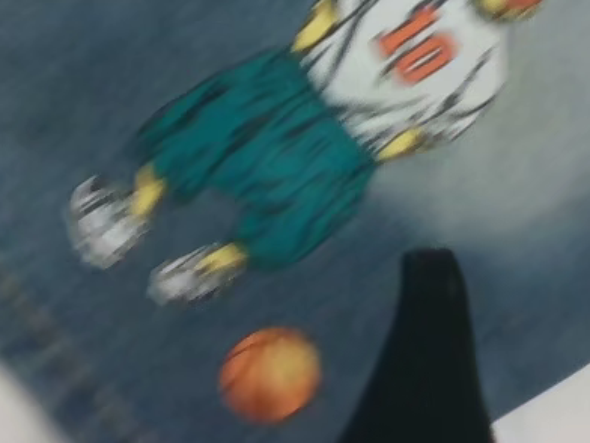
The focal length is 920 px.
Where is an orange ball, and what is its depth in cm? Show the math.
Pixel: (270, 372)
Endpoints: (228, 403), (313, 347)
Apparent span = √((313 - 228)² + (403 - 347)²) = 102 px
Actual span ≈ 3.1 cm
Depth = focal length × actual span / apparent span = 920 × 3.1 / 102 = 28.0 cm
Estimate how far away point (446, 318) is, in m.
0.106
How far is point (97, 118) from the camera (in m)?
0.269
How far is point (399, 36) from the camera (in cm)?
26.9
